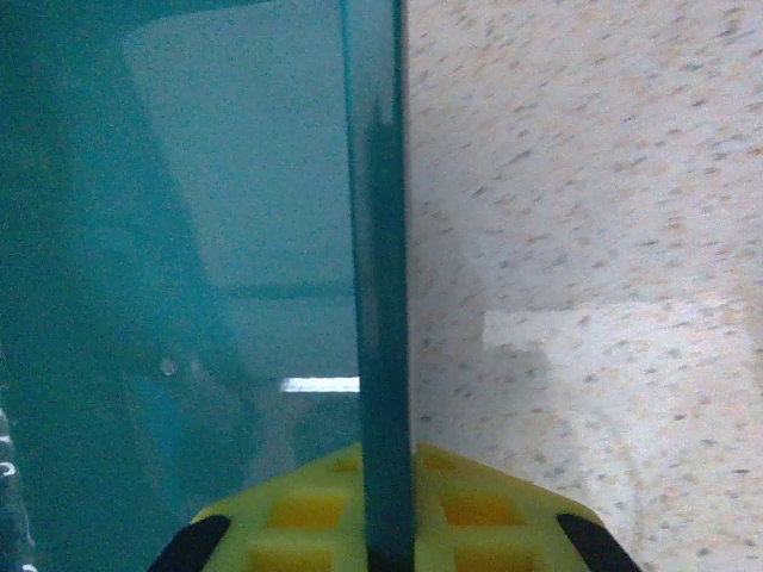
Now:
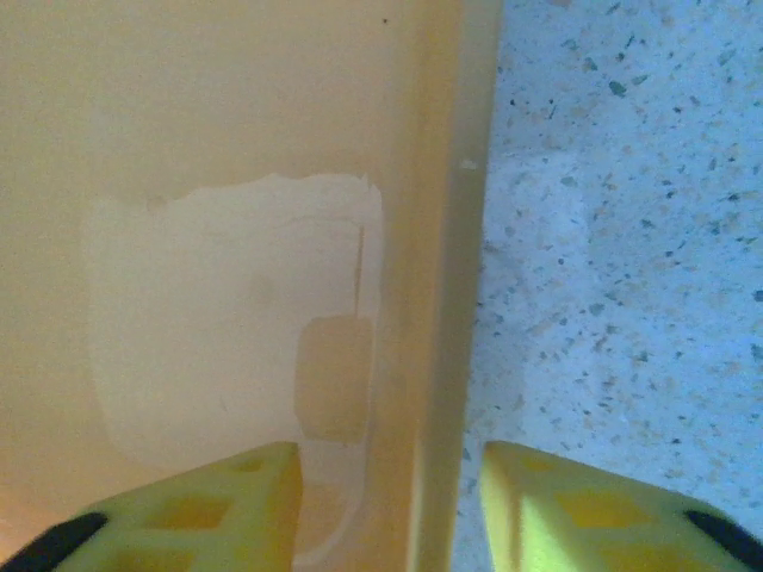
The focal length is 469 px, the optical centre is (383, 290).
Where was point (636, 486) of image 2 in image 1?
on the gripper
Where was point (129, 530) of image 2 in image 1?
on the gripper
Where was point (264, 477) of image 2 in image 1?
on the gripper
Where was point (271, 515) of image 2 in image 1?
on the gripper
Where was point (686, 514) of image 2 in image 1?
on the gripper
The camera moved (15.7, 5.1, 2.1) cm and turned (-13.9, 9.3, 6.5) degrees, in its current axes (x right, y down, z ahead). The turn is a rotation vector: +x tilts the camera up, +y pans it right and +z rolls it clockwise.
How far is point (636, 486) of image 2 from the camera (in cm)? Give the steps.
Match in image 1: it moves with the camera, so can't triangulate
Depth by eye ≈ 6.9 cm
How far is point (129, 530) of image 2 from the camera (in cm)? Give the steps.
Match in image 1: it moves with the camera, so can't triangulate
Depth by eye ≈ 5.9 cm
